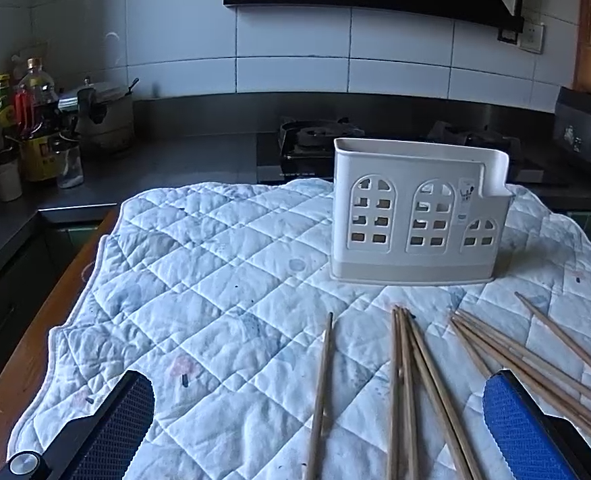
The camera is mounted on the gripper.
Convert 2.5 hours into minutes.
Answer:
150 minutes
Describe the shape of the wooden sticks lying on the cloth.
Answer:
They are long, thin and straight, like slender rods.
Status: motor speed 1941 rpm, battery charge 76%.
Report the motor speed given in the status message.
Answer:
The motor speed is 1941 rpm.
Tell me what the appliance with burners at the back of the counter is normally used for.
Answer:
Cooking food
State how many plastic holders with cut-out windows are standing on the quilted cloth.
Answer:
Just one
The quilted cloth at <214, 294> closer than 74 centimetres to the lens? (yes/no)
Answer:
yes
